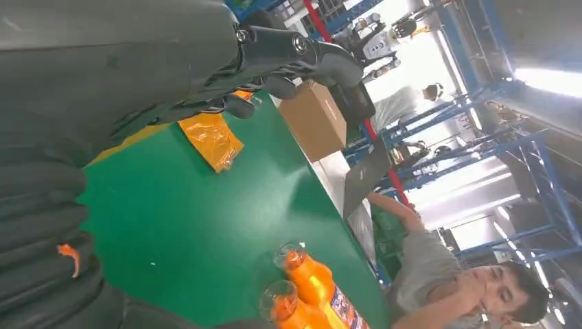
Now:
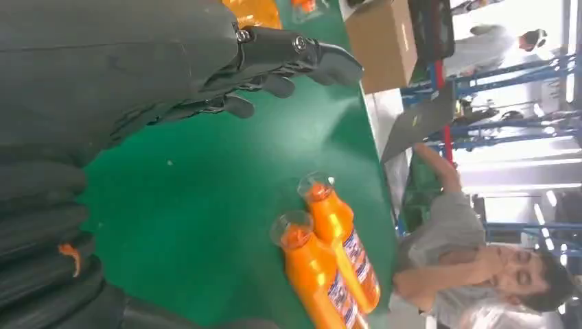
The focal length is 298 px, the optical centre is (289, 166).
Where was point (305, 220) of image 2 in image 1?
[288, 288]
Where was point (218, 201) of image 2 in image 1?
[203, 290]
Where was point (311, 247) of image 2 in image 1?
[300, 313]
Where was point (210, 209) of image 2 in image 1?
[197, 299]
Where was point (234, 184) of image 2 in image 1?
[214, 269]
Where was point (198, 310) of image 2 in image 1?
out of view
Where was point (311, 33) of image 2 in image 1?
[252, 123]
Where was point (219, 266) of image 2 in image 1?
out of view
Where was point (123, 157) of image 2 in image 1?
[110, 267]
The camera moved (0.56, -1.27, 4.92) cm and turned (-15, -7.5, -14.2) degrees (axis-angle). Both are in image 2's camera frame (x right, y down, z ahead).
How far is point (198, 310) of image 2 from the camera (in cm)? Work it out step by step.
Same point in image 1: out of view, so can't triangulate
Depth by eye ~ 30.0 cm
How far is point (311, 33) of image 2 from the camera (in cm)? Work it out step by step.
Same point in image 1: (252, 123)
Lens distortion: small
Corrected for the turn = (252, 123) rotated by (15, 7.5, 14.2) degrees = (312, 36)
Disparity in y = 36 - 33 = 3 px, too small to triangulate
Depth by eye ~ 60.3 cm
